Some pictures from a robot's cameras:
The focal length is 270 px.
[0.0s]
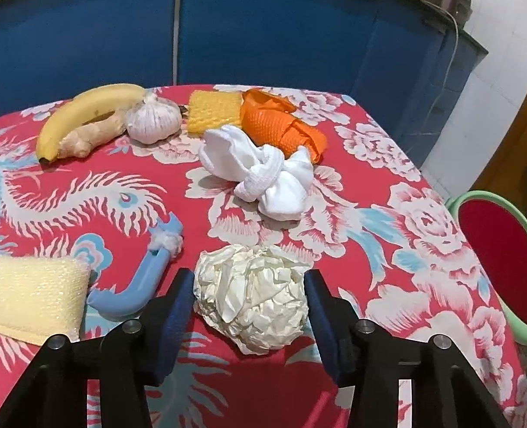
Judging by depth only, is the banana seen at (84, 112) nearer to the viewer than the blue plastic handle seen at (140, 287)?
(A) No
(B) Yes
A
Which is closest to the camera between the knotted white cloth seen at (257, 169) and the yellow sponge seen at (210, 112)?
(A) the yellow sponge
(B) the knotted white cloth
B
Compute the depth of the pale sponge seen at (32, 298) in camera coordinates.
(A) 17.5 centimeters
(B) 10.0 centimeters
B
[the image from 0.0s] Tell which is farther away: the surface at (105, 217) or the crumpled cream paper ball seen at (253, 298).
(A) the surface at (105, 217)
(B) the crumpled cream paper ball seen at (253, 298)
A
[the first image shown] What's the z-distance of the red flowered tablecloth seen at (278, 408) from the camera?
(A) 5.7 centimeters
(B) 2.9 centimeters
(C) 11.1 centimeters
C
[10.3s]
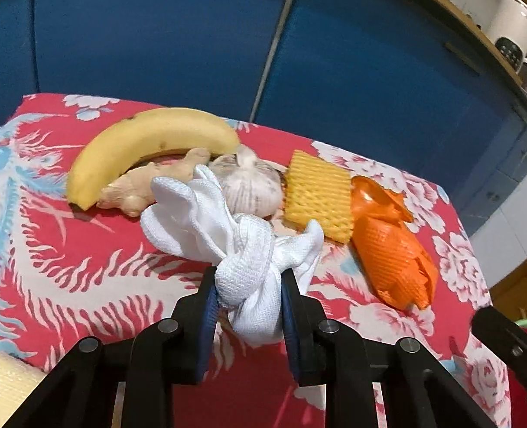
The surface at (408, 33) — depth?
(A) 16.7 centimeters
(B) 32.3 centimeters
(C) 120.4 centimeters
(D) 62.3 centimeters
B
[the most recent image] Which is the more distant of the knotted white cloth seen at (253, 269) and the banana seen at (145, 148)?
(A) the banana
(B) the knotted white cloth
A
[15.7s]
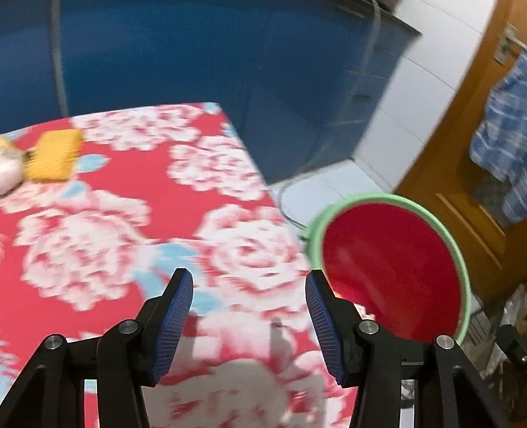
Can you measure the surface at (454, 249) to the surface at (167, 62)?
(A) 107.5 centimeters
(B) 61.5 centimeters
B
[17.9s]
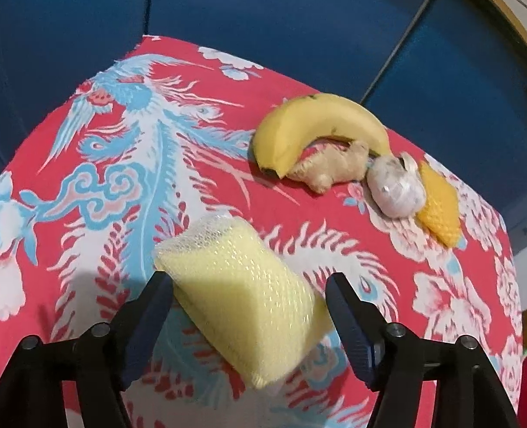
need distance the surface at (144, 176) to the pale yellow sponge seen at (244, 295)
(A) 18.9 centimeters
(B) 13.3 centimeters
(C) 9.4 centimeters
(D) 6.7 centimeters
C
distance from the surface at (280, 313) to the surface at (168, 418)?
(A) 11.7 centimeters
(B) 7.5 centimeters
B
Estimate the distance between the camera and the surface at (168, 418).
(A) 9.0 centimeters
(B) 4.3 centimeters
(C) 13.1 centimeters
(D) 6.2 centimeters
A
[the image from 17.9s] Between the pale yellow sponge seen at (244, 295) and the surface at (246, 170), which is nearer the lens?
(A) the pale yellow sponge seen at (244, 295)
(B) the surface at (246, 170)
A
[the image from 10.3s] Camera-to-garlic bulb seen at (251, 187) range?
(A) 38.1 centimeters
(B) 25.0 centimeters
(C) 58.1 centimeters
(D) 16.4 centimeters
D
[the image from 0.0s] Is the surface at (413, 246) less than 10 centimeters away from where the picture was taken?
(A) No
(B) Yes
A
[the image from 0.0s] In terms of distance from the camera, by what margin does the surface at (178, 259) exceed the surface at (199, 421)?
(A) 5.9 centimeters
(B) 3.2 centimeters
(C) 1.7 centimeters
A
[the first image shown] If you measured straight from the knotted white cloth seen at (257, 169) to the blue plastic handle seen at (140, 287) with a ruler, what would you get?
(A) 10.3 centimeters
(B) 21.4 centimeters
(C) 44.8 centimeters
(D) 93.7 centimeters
A
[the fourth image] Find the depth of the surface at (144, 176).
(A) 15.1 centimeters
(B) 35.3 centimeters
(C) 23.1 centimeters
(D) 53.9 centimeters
A
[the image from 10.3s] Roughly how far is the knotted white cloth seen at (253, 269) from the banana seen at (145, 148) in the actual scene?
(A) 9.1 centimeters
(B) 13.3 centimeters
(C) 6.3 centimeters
B
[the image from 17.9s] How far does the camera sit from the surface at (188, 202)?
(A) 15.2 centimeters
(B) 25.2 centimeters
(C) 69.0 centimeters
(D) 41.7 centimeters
A
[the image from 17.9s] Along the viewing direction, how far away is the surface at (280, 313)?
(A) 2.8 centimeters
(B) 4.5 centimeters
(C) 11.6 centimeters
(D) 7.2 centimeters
C
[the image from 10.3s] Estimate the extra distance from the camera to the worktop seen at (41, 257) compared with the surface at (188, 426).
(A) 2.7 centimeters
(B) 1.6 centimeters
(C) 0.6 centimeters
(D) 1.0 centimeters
A
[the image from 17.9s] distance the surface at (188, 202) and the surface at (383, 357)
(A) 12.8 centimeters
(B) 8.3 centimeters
A
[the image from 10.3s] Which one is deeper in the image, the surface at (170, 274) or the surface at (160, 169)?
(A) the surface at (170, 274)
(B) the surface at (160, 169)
B
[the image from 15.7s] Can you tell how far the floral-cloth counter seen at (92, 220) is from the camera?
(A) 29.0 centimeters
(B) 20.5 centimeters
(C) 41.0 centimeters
B
